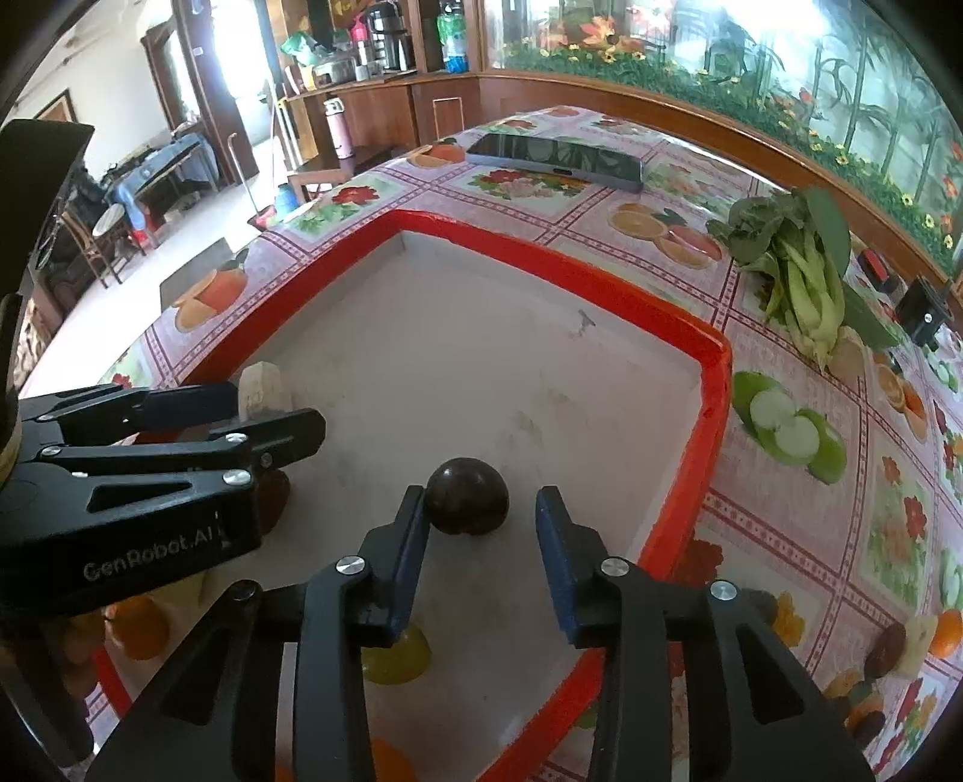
What distance separates the phone at (554, 160) from the yellow-green fruit at (401, 659)? (Unit: cm)
35.5
Compute the depth of the dark round fruit at (467, 497) in camera coordinates. (Unit: cm)
11.0
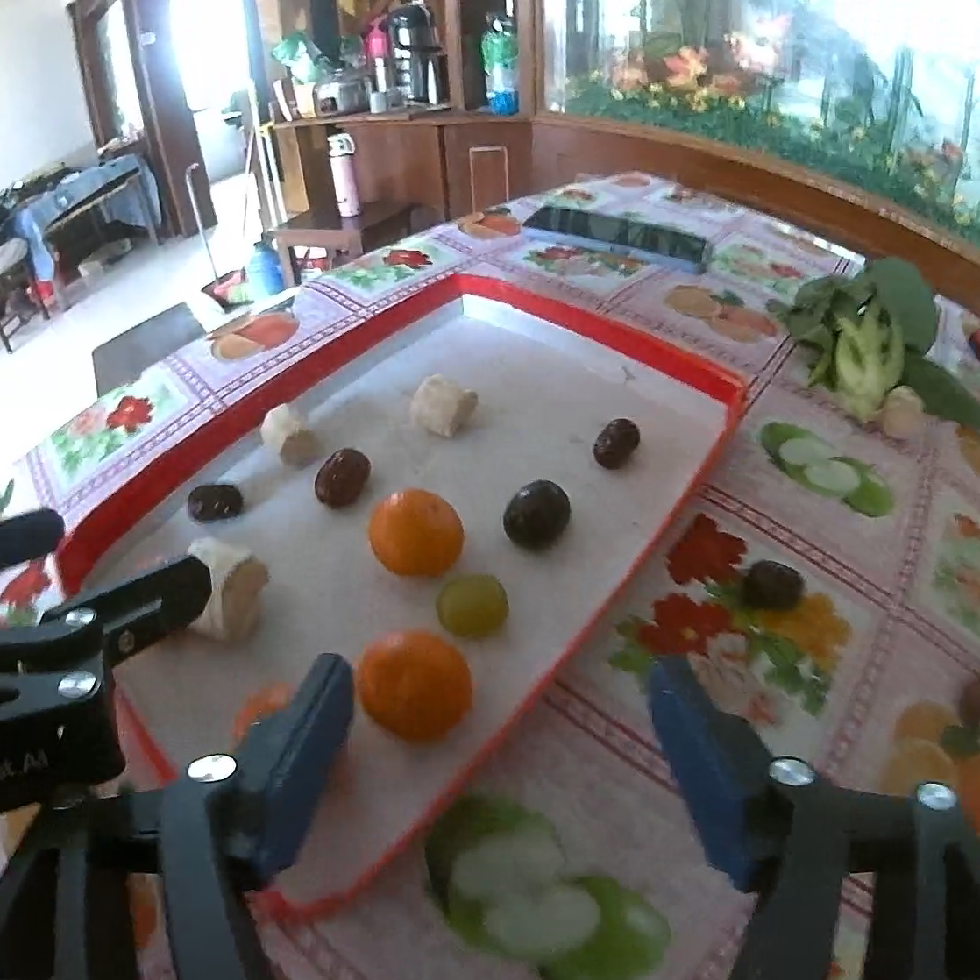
What distance separates the dark fruit at (772, 585) from the red-rimmed tray at (728, 421)? (Unit: cm)
8.8
Compute the depth of the red-rimmed tray in camera coordinates. (Unit: cm)
23.8
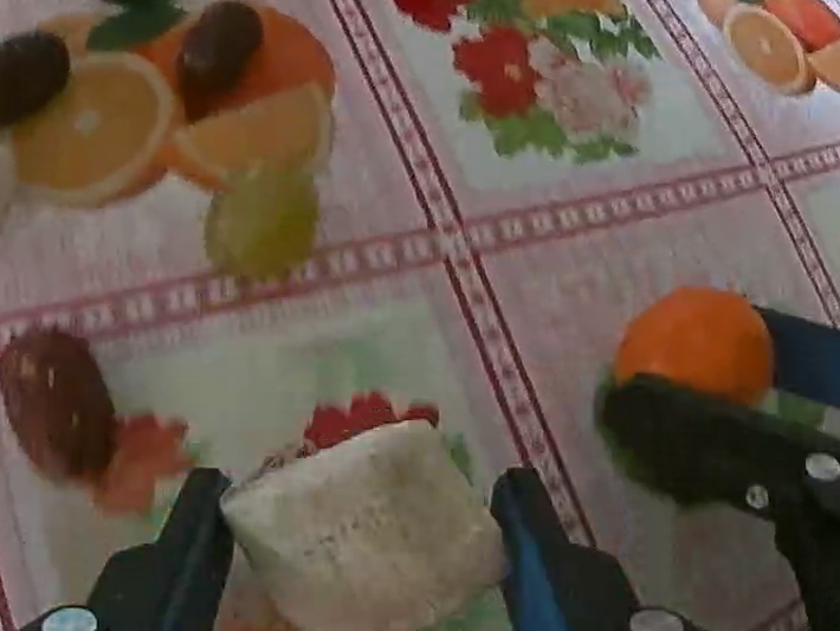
What distance separates the pale cream fruit chunk at (368, 555) from the green grape at (262, 220)? (Unit: cm)
7.4
Compute the depth of the green grape in camera coordinates. (Unit: cm)
14.5
